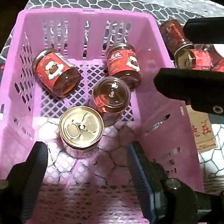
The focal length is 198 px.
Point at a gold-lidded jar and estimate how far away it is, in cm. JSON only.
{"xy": [80, 129], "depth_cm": 20.6}
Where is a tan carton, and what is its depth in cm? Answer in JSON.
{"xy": [201, 132], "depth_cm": 24.7}
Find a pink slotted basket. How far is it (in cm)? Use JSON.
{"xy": [85, 17], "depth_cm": 25.8}
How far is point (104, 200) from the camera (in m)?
0.22
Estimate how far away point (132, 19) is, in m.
0.27
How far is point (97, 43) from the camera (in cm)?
29.8
